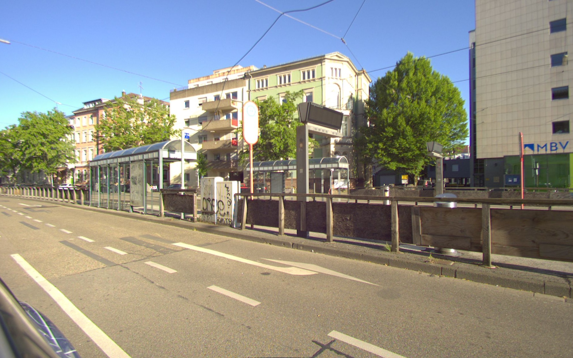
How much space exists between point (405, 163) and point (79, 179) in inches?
2389

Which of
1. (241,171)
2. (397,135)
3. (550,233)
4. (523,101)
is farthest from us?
(241,171)

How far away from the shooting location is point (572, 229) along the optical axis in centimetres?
401

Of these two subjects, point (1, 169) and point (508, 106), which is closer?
point (508, 106)

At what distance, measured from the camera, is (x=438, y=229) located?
16.6ft

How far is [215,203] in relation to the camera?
9205 millimetres

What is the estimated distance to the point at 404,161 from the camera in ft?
105

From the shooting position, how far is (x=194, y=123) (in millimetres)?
45356

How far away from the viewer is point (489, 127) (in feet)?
108

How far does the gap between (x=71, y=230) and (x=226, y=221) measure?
508cm

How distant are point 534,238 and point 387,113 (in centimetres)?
2839

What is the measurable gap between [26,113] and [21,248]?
6107 centimetres

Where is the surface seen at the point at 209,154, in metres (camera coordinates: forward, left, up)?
(43.80, 10.63, 3.42)

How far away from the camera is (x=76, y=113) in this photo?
196 feet

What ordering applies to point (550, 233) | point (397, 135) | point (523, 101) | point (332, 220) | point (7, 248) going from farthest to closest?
point (523, 101) → point (397, 135) → point (7, 248) → point (332, 220) → point (550, 233)

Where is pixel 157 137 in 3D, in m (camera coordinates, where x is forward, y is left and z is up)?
(43.18, 18.03, 5.77)

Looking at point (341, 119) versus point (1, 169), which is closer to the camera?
point (341, 119)

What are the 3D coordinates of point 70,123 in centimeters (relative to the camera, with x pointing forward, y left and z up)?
(5721, 4059, 1022)

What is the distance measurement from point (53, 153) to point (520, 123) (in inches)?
2722

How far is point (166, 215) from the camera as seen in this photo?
12.1 metres

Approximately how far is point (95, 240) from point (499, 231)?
28.9 ft

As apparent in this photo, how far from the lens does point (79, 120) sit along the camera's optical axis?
60.7 metres
